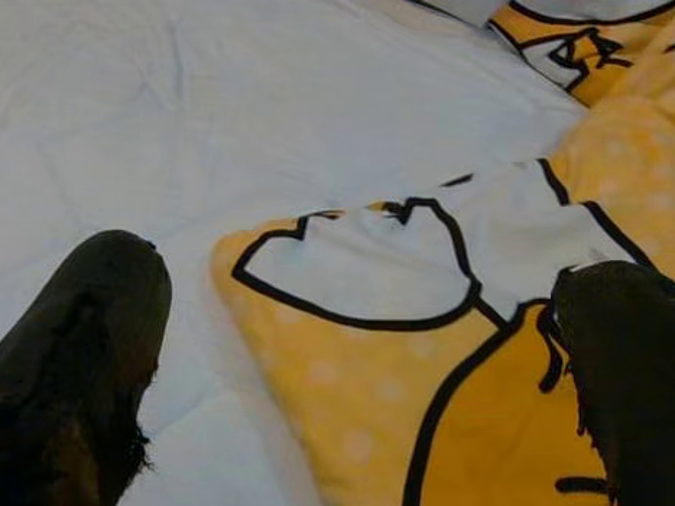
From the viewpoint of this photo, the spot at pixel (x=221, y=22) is 47.9 cm away.
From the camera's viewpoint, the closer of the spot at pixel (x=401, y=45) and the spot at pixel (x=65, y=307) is the spot at pixel (x=65, y=307).
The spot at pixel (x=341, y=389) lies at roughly 24.0 cm from the camera.
